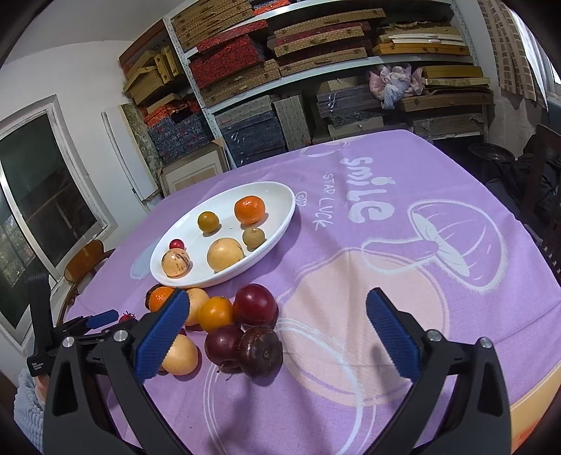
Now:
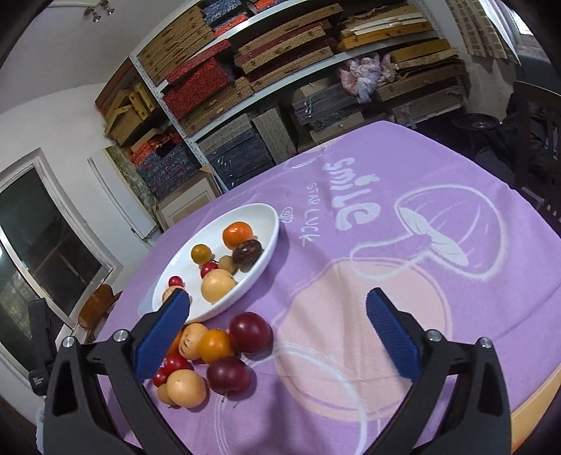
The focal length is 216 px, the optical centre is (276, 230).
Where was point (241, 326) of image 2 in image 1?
[248, 296]
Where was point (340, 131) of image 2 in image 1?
[359, 131]
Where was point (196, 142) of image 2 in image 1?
[214, 114]
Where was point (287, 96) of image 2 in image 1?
[312, 87]
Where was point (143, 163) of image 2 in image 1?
[156, 125]
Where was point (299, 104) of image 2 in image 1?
[323, 96]
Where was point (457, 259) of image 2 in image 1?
[460, 269]
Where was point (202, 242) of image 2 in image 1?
[210, 209]
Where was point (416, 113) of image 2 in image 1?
[436, 130]
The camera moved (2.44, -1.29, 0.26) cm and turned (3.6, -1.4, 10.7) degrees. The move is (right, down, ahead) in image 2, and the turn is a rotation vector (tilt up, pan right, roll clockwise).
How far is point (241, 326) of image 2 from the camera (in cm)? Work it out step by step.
In image 1: (248, 296)
Lens distortion: too large to triangulate
Depth by eye: about 17.7 cm
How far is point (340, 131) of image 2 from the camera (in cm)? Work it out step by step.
In image 1: (359, 131)
Lens distortion: too large to triangulate
Depth by eye: about 114.9 cm
